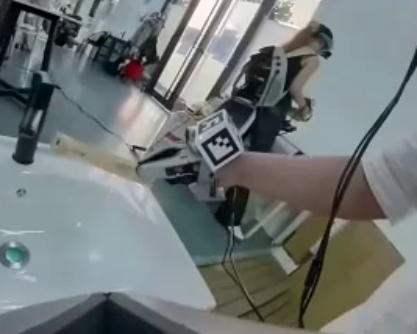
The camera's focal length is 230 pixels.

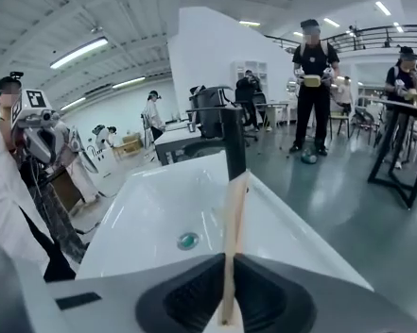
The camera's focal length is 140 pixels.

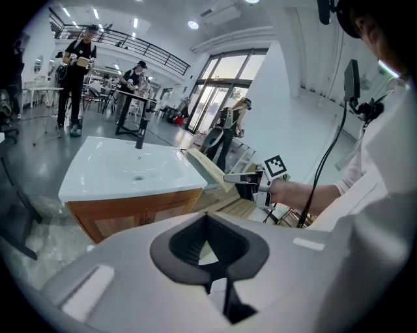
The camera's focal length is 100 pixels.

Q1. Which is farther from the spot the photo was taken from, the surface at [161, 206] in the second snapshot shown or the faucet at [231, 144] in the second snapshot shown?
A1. the surface at [161, 206] in the second snapshot shown

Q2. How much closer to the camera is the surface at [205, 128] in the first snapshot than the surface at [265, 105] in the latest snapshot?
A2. 1.58 metres

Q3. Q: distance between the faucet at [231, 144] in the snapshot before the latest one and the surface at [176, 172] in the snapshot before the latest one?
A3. 0.30 metres

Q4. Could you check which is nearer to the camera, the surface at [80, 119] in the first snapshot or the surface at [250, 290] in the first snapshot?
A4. the surface at [250, 290] in the first snapshot

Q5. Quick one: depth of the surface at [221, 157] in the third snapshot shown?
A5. 1.83 metres

